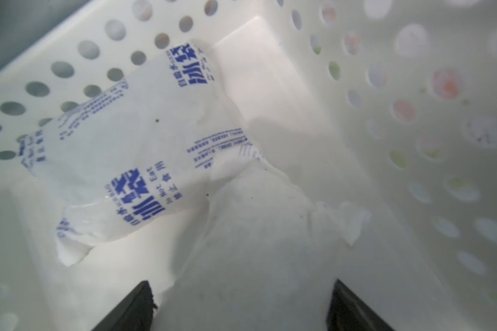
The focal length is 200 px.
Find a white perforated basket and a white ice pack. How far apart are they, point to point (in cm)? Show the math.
White perforated basket: at (369, 81), depth ≈ 8.3 cm
White ice pack: at (129, 157), depth ≈ 8.6 cm
Gap across the image ≈ 10.4 cm
Depth gap = 8.6 - 8.3 = 0.3 cm
Straight-line distance = √(gap across the image² + depth gap²) = √(10.4² + 0.3²) = 10.4 cm
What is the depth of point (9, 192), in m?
0.12
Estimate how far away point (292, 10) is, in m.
0.10
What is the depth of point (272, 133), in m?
0.11
